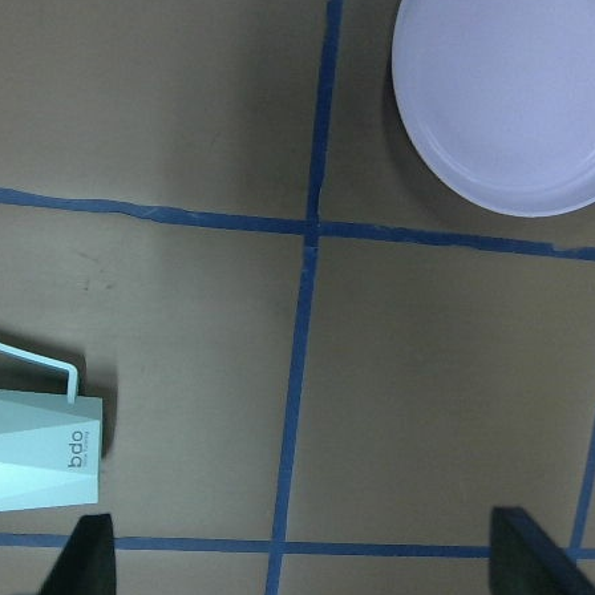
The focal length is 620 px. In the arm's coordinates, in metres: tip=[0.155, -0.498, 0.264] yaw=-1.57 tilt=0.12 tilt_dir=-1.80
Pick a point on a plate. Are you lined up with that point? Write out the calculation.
Plate: pixel (534, 85)
Where the gripper would land: (223, 333)
Error right in the image ≈ 0.214 m
Error up in the image ≈ 0.162 m
Image right, in the arm's axes = (cos(yaw), sin(yaw)) = (cos(-1.57), sin(-1.57)) = (0.001, -1.000)
Image up, in the arm's axes = (-sin(yaw), cos(yaw)) = (1.000, 0.001)
Move = error right × image right + error up × image up = 0.214 × (0.001, -1.000) + 0.162 × (1.000, 0.001) = (0.162, -0.214) m
Target = tip + move = (0.155, -0.498) + (0.162, -0.214) = (0.317, -0.712) m
Distance to move = √(0.162² + (-0.214)²) = 0.268 m
Lined up (within 0.02 m)? 0.268 ≥ 0.02, so no
